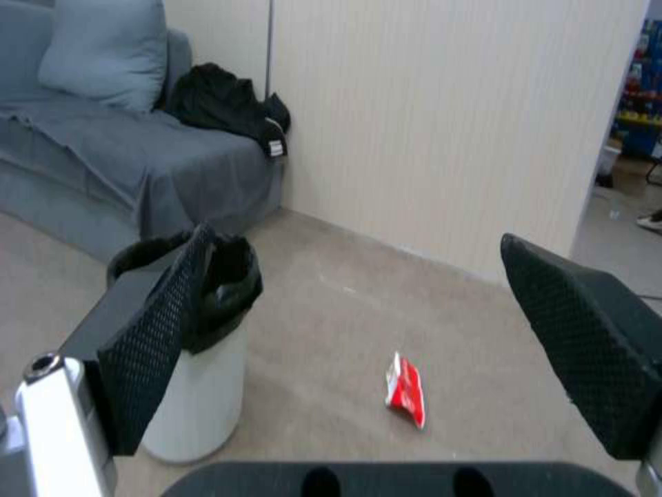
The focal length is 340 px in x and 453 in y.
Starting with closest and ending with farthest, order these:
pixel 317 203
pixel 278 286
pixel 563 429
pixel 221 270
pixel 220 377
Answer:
pixel 220 377 < pixel 221 270 < pixel 563 429 < pixel 278 286 < pixel 317 203

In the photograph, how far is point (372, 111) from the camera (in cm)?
138.7

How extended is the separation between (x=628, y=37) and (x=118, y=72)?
1860 mm

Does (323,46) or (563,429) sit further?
(323,46)

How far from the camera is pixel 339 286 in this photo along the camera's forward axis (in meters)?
1.164

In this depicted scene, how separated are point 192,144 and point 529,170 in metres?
1.184

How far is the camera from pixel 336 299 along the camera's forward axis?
1098 mm

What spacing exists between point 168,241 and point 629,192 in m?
4.355

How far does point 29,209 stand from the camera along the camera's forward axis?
1.156 meters

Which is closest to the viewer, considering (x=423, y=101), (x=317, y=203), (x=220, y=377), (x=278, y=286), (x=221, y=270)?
(x=220, y=377)

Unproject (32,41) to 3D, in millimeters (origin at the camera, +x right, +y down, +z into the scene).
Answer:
(-1413, -743, 1567)

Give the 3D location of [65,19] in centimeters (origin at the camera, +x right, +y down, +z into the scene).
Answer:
(-121.4, -79.1, 150.7)

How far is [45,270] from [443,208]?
1.369 m

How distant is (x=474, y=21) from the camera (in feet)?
3.899

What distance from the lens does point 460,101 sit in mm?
1263

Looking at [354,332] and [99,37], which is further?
[99,37]

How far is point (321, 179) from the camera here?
1539 millimetres

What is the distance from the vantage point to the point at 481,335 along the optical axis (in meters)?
1.056

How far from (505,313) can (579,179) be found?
444mm

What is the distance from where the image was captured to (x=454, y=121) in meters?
1.285

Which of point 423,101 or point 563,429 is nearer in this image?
point 563,429

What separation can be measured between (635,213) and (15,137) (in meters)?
3.825

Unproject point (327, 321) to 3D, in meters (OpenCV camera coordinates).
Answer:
(-0.015, 0.154, 0.997)
